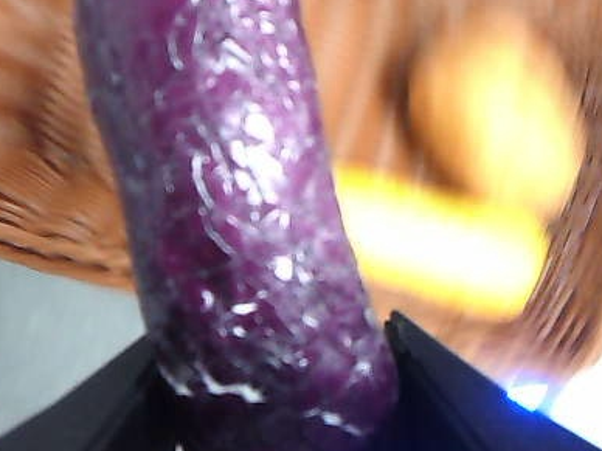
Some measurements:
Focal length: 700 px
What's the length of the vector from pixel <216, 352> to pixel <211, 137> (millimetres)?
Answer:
26
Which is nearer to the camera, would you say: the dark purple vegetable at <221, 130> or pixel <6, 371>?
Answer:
dark purple vegetable at <221, 130>
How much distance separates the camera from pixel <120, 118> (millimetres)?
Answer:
86
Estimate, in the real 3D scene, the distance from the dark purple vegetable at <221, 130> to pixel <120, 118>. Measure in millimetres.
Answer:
14
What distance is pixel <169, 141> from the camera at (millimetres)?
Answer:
84
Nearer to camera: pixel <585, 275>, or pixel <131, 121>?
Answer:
pixel <131, 121>
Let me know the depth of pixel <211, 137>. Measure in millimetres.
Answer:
83
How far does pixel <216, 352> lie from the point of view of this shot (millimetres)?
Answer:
85
